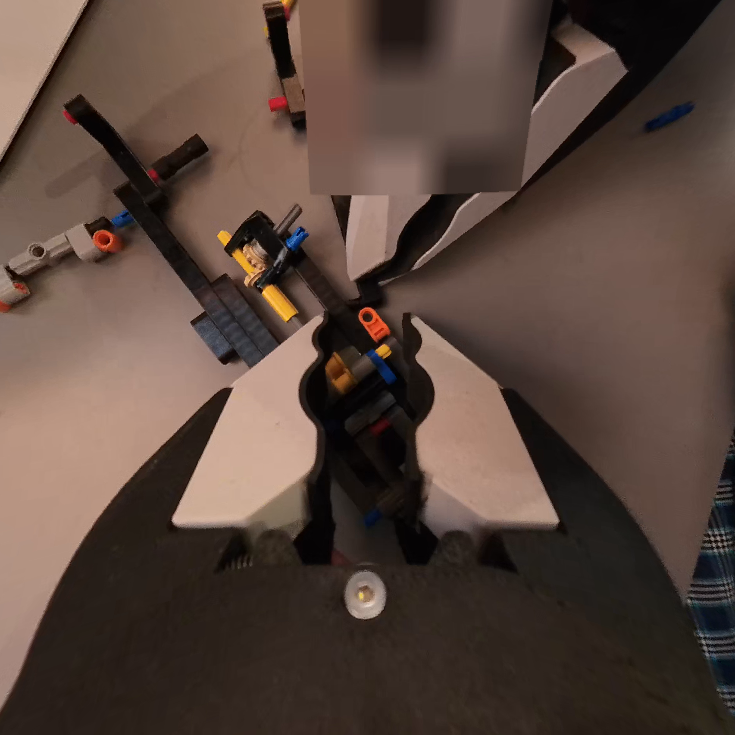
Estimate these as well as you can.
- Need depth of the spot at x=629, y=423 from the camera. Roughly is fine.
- Roughly 0.16 m
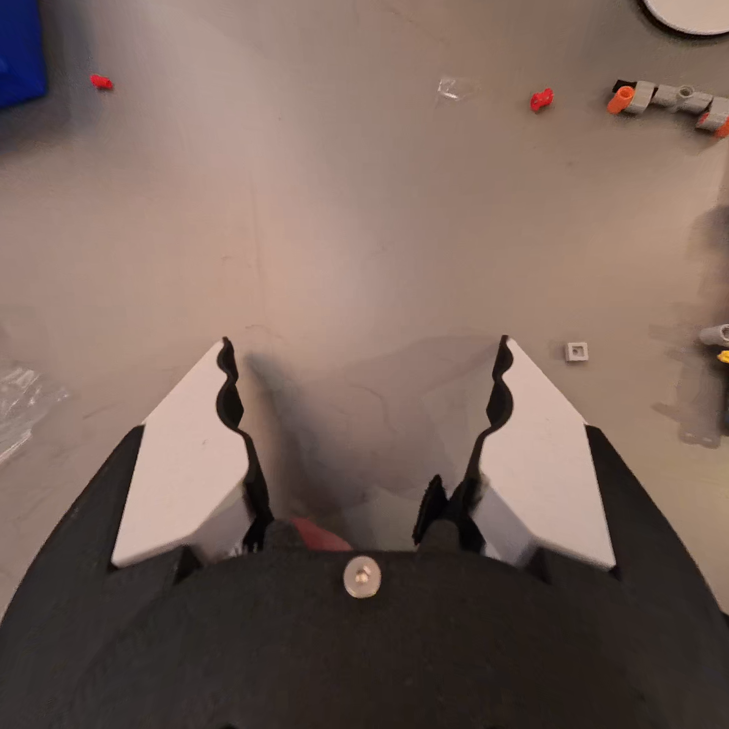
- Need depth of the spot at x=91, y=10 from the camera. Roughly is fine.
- Roughly 0.20 m
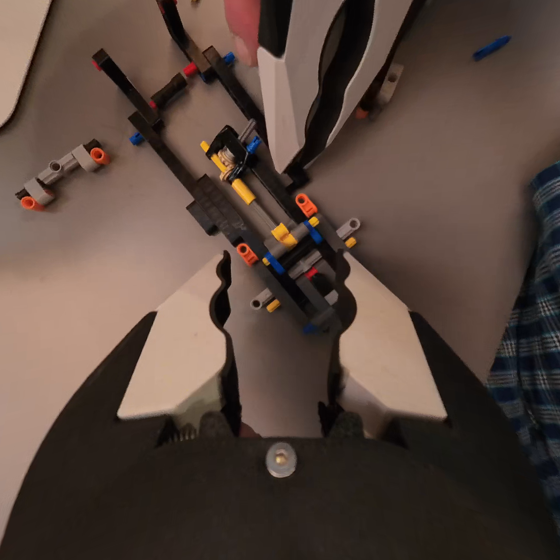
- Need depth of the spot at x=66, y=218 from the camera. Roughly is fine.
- Roughly 0.17 m
